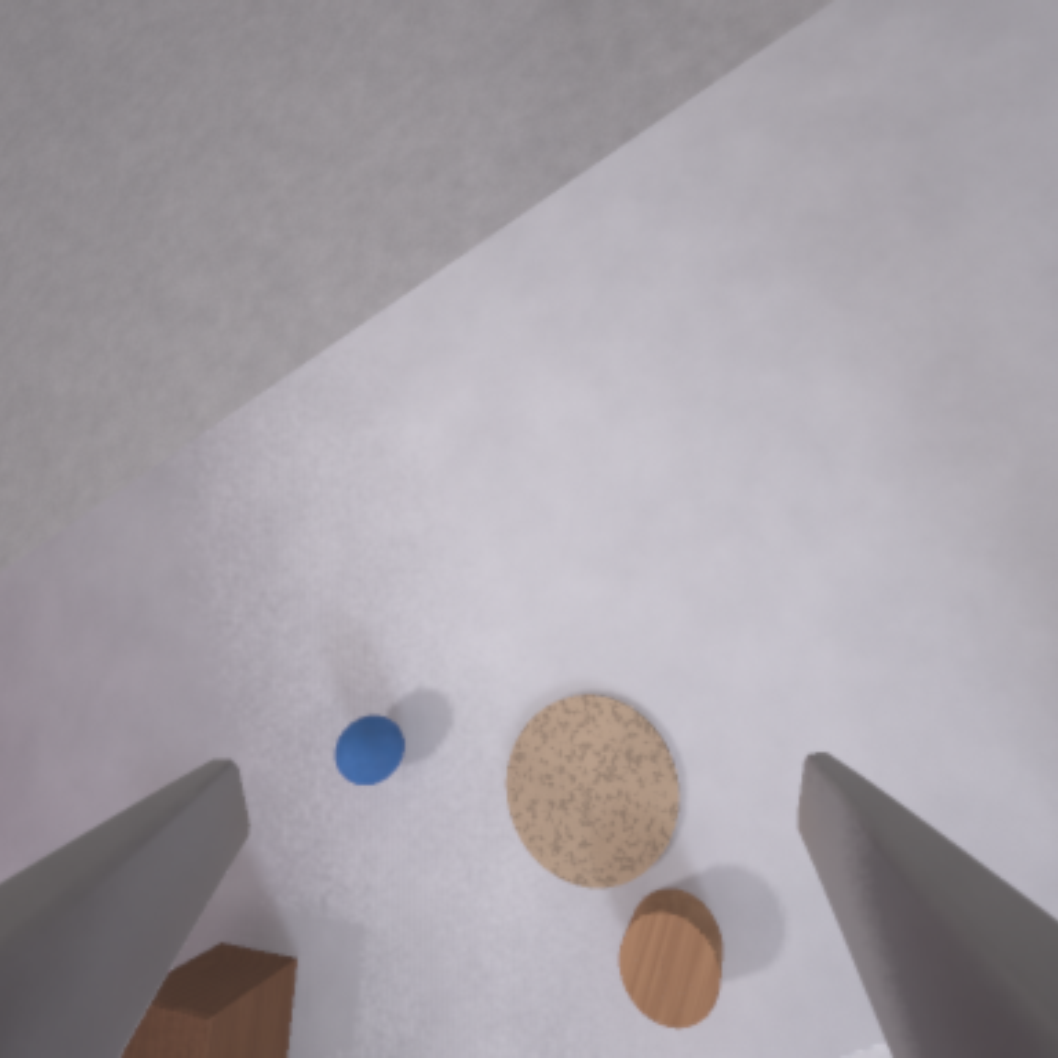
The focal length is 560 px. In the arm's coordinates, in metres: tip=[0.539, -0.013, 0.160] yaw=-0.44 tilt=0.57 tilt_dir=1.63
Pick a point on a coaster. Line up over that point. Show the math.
Coaster: at (593, 792)
Going straight down, the gripper lands at: (672, 698)
Offset right in the picture ≈ -0.045 m
Offset up in the picture ≈ -0.051 m
Picture right, in the arm's axes = (cos(yaw), sin(yaw)) = (cos(-0.44), sin(-0.44)) = (0.905, -0.426)
Picture up, in the arm's axes = (-sin(yaw), cos(yaw)) = (0.426, 0.905)
Move = offset right × picture right + offset up × picture up = -0.045 × (0.905, -0.426) + (-0.051) × (0.426, 0.905) = (-0.062, -0.027) m
Target = tip + move = (0.539, -0.013) + (-0.062, -0.027) = (0.477, -0.040) m
Length of the move = √((-0.062)² + (-0.027)²) = 0.068 m
Lined up before moving (within 0.02 m)? 0.068 ≥ 0.02, so no
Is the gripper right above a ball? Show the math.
Ball: at (370, 750)
Going straight down, the gripper lands at: (672, 698)
Offset right in the picture ≈ -0.168 m
Offset up in the picture ≈ -0.028 m
Picture right, in the arm's axes = (cos(yaw), sin(yaw)) = (cos(-0.44), sin(-0.44)) = (0.905, -0.426)
Picture up, in the arm's axes = (-sin(yaw), cos(yaw)) = (0.426, 0.905)
Move = offset right × picture right + offset up × picture up = -0.168 × (0.905, -0.426) + (-0.028) × (0.426, 0.905) = (-0.164, 0.046) m
Target = tip + move = (0.539, -0.013) + (-0.164, 0.046) = (0.375, 0.033) m
Length of the move = √((-0.164)² + 0.046²) = 0.170 m
Lined up (within 0.02 m)? 0.170 ≥ 0.02, so no
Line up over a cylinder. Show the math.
Cylinder: at (673, 957)
Going straight down, the gripper lands at: (672, 698)
Offset right in the picture ≈ 0.000 m
Offset up in the picture ≈ -0.114 m
Picture right, in the arm's axes = (cos(yaw), sin(yaw)) = (cos(-0.44), sin(-0.44)) = (0.905, -0.426)
Picture up, in the arm's axes = (-sin(yaw), cos(yaw)) = (0.426, 0.905)
Move = offset right × picture right + offset up × picture up = 0.000 × (0.905, -0.426) + (-0.114) × (0.426, 0.905) = (-0.049, -0.103) m
Target = tip + move = (0.539, -0.013) + (-0.049, -0.103) = (0.490, -0.116) m
Length of the move = √((-0.049)² + (-0.103)²) = 0.114 m
Lined up before moving (within 0.02 m)? 0.114 ≥ 0.02, so no
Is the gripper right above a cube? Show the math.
Cube: at (221, 1007)
Going straight down, the gripper lands at: (672, 698)
Offset right in the picture ≈ -0.237 m
Offset up in the picture ≈ -0.156 m
Picture right, in the arm's axes = (cos(yaw), sin(yaw)) = (cos(-0.44), sin(-0.44)) = (0.905, -0.426)
Picture up, in the arm's axes = (-sin(yaw), cos(yaw)) = (0.426, 0.905)
Move = offset right × picture right + offset up × picture up = -0.237 × (0.905, -0.426) + (-0.156) × (0.426, 0.905) = (-0.281, -0.040) m
Target = tip + move = (0.539, -0.013) + (-0.281, -0.040) = (0.258, -0.053) m
Length of the move = √((-0.281)² + (-0.040)²) = 0.284 m
Lined up (within 0.02 m)? 0.284 ≥ 0.02, so no
